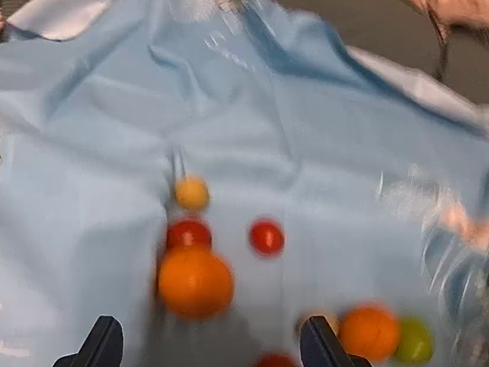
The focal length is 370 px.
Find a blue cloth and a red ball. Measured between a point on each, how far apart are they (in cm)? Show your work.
Blue cloth: pixel (7, 213), depth ~ 23.6 cm
Red ball: pixel (267, 240), depth ~ 25.8 cm
Difference across the image ~ 18.9 cm
Depth difference = 25.8 - 23.6 = 2.2 cm
Total distance = sqrt(difference across the image**2 + depth difference**2) = sqrt(18.9**2 + 2.2**2) = 19.0 cm
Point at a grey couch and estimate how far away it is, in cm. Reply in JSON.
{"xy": [369, 18], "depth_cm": 47.6}
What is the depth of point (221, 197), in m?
0.296
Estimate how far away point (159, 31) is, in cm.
42.2
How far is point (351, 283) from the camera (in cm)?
26.7
